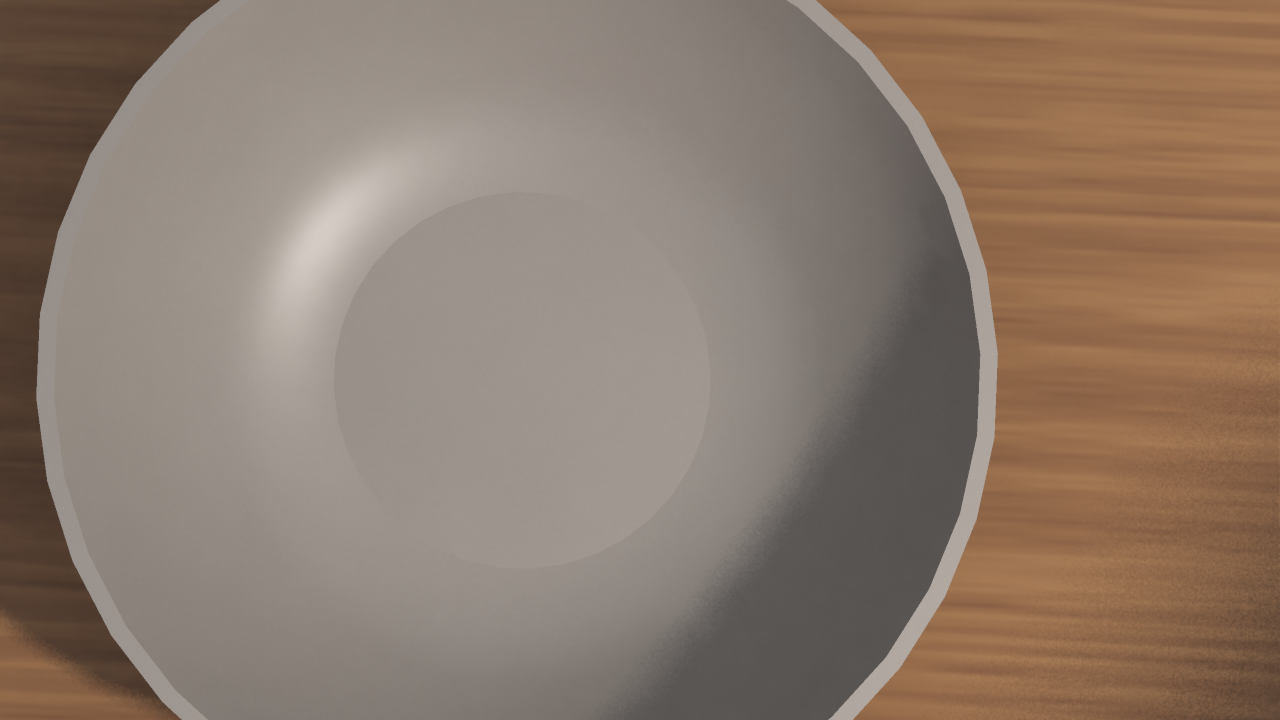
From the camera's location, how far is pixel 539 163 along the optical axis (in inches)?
37.28

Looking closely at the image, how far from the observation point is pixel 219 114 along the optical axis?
921 millimetres

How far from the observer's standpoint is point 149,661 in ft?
2.949

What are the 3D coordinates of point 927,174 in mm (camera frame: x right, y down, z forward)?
(49, -32, 903)

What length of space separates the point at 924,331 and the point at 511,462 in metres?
0.082

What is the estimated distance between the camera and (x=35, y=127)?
3.122 ft

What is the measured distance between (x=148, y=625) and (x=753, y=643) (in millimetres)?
108

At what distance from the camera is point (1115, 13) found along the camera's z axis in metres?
0.953

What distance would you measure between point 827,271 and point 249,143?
0.105m

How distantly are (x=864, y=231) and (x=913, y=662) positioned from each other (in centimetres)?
8.1

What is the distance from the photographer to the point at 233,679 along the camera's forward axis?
3.001 ft

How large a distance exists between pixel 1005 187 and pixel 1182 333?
4.2 cm

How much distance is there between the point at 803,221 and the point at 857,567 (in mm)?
63

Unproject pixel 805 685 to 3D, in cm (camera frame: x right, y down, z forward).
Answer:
(2.9, 5.7, 91.4)

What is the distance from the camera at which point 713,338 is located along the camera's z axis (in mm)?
947

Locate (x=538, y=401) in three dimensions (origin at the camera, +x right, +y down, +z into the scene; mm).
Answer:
(-18, 7, 947)

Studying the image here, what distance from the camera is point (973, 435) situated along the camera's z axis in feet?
2.958

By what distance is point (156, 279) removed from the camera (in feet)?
3.036
